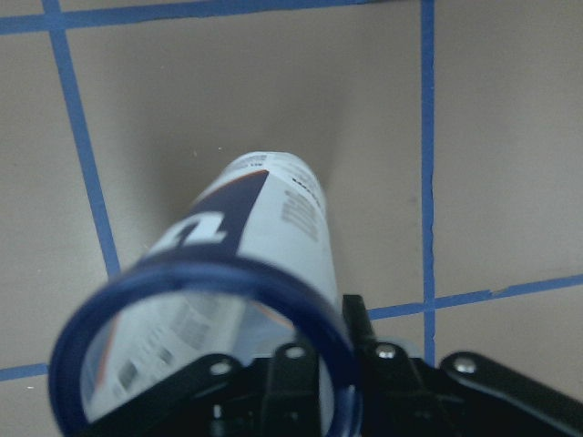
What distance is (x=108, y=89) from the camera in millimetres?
278

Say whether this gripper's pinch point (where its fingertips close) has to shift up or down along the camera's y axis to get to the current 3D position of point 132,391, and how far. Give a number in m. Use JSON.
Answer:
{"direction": "down", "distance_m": 0.018}

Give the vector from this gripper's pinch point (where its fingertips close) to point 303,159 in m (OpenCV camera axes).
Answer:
(-0.008, -0.080, 0.149)

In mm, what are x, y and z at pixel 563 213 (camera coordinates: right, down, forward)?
(218, -3, 351)

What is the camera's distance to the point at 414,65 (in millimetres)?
301

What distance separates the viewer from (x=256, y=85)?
0.290 meters

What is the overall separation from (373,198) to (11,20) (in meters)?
0.264

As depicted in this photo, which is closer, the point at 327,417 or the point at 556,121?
the point at 327,417

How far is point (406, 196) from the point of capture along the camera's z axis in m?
0.327

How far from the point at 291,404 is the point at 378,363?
0.033 m

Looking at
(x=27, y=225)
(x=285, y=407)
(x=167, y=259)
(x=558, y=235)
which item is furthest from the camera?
(x=558, y=235)

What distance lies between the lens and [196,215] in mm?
164

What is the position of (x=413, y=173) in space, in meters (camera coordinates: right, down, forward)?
(0.086, -0.033, 0.323)

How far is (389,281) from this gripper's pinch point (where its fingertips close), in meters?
0.196

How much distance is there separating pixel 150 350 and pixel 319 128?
0.652 ft

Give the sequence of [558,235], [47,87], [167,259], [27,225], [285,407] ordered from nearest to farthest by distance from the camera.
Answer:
1. [285,407]
2. [167,259]
3. [47,87]
4. [27,225]
5. [558,235]

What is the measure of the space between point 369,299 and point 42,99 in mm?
275

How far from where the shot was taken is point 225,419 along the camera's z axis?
10.4 cm

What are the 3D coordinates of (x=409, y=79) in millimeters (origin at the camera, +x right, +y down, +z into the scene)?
(79, -98, 304)

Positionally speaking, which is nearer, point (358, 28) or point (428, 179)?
point (358, 28)

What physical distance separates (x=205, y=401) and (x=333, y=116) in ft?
0.781

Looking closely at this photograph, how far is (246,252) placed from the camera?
12.5cm

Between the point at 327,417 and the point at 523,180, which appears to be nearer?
the point at 327,417

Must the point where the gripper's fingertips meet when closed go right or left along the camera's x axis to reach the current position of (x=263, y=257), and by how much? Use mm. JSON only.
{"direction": "left", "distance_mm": 22}

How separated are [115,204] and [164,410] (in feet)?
0.771

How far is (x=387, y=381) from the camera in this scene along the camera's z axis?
100mm

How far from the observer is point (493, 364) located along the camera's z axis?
10.5cm
